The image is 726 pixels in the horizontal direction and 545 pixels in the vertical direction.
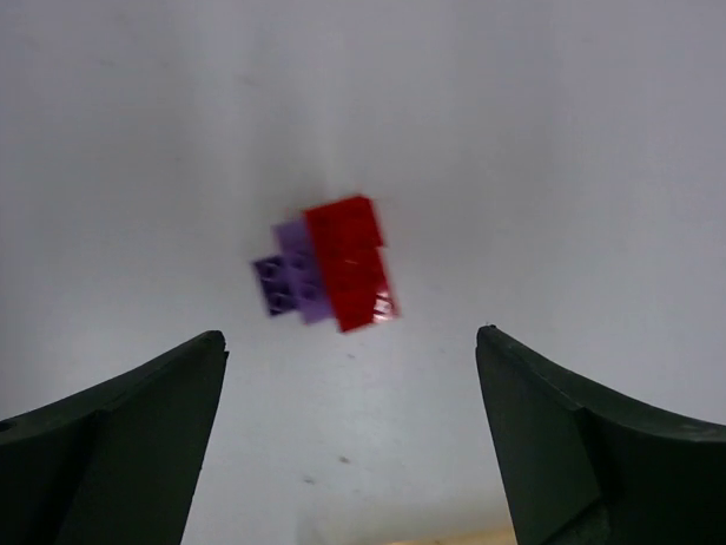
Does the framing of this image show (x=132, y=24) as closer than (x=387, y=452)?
Yes

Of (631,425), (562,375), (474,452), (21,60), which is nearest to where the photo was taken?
(631,425)

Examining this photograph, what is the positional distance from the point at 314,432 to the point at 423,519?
102 mm

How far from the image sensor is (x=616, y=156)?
0.328 m

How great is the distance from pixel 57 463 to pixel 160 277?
0.226 metres

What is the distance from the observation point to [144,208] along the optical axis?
279 mm

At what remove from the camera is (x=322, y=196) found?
0.969 feet

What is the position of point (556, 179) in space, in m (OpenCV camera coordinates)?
(0.134, -0.064, 0.321)

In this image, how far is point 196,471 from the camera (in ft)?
0.414

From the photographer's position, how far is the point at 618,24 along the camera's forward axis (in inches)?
12.68

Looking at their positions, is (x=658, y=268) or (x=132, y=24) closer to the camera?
(x=132, y=24)

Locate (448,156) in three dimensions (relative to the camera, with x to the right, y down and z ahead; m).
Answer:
(0.056, -0.076, 0.307)

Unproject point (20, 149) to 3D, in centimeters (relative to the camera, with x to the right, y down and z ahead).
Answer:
(-19.6, -7.0, 26.6)

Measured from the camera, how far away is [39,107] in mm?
266

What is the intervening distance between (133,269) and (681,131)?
0.387m

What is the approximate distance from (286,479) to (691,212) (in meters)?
0.346

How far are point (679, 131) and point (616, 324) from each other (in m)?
0.148

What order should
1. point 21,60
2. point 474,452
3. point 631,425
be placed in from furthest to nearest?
point 474,452 → point 21,60 → point 631,425

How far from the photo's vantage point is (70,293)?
0.275 m

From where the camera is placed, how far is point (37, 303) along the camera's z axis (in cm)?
27.2

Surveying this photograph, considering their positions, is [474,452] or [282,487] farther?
[474,452]

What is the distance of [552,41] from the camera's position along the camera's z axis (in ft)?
1.032

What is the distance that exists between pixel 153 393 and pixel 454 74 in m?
0.277
